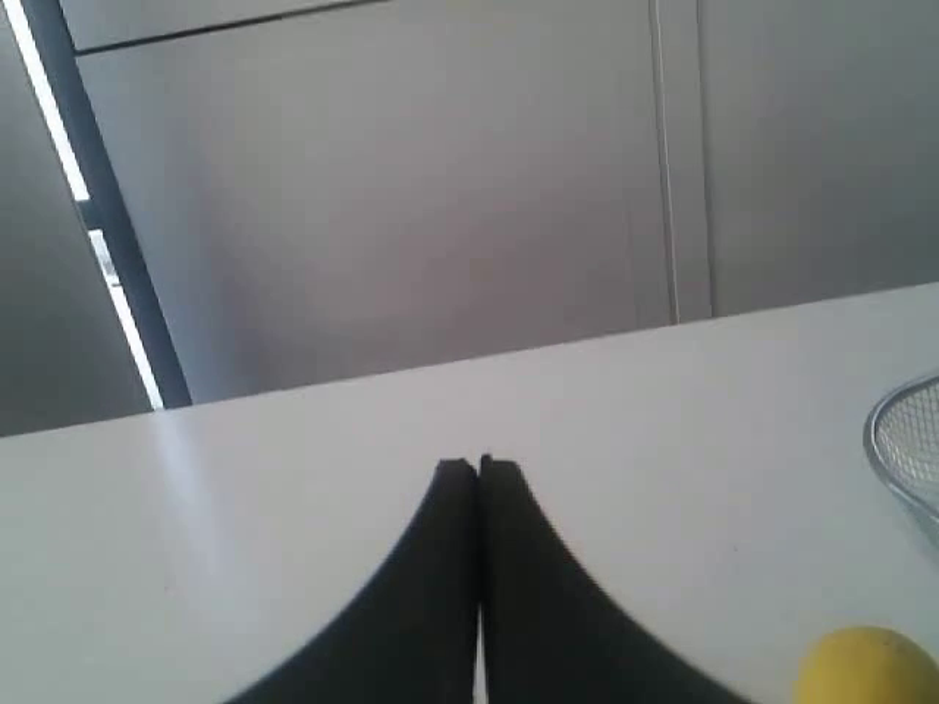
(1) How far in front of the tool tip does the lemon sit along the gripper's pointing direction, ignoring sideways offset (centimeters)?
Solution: 11.1
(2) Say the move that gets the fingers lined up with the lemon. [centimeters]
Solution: right by 14.6, down by 14.7
